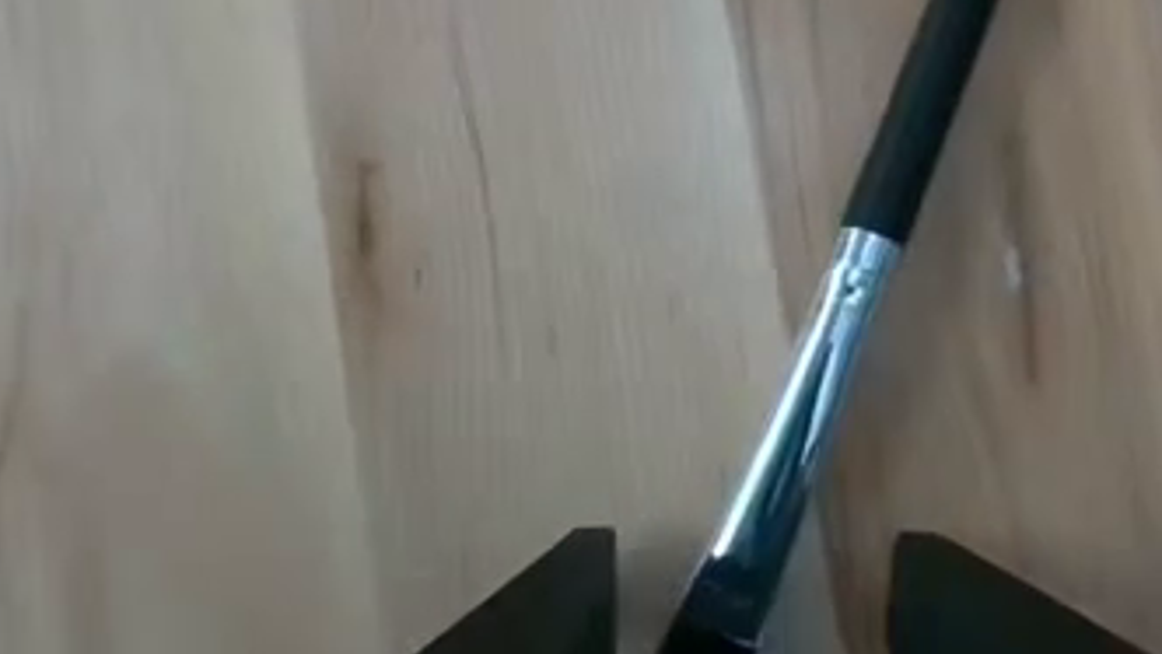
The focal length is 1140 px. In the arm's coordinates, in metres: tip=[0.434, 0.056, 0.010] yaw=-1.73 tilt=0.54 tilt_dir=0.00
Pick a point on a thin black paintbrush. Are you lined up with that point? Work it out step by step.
Thin black paintbrush: at (708, 652)
Spot straight below the gripper: (776, 601)
Offset right in the image ≈ -0.006 m
Offset up in the image ≈ -0.004 m
Image right, in the arm's axes = (cos(yaw), sin(yaw)) = (cos(-1.73), sin(-1.73)) = (-0.159, -0.987)
Image up, in the arm's axes = (-sin(yaw), cos(yaw)) = (0.987, -0.159)
Move = offset right × image right + offset up × image up = -0.006 × (-0.159, -0.987) + (-0.004) × (0.987, -0.159) = (-0.003, 0.007) m
New position = tip + move = (0.434, 0.056) + (-0.003, 0.007) = (0.431, 0.063) m
Distance to move = √((-0.003)² + 0.007²) = 0.008 m
Lined up (within 0.02 m)? 0.008 < 0.02, so yes
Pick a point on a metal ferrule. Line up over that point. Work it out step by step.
Metal ferrule: at (761, 519)
Spot straight below the gripper: (776, 601)
Offset right in the image ≈ -0.001 m
Offset up in the image ≈ 0.008 m
Image right, in the arm's axes = (cos(yaw), sin(yaw)) = (cos(-1.73), sin(-1.73)) = (-0.159, -0.987)
Image up, in the arm's axes = (-sin(yaw), cos(yaw)) = (0.987, -0.159)
Move = offset right × image right + offset up × image up = -0.001 × (-0.159, -0.987) + 0.008 × (0.987, -0.159) = (0.008, 0.000) m
New position = tip + move = (0.434, 0.056) + (0.008, 0.000) = (0.442, 0.056) m
Distance to move = √(0.008² + 0.000²) = 0.008 m
Lined up to begin with (within 0.02 m)? 0.008 < 0.02, so yes
